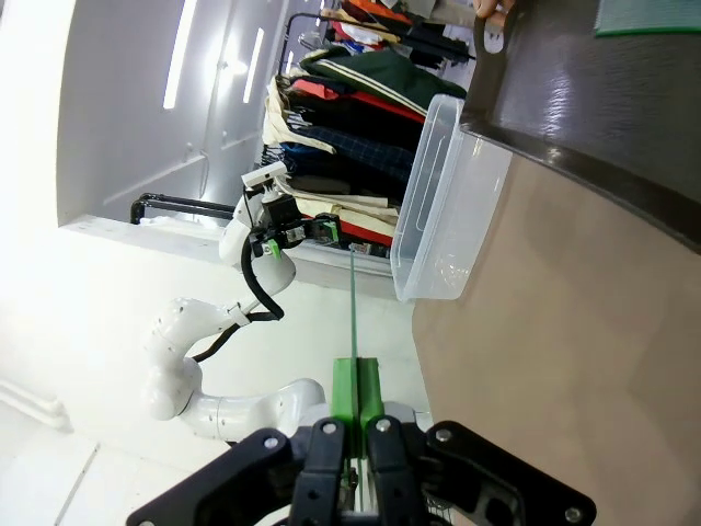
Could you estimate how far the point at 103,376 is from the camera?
7.2 ft
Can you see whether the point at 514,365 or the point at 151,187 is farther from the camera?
The point at 151,187
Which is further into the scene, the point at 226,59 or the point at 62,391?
The point at 226,59
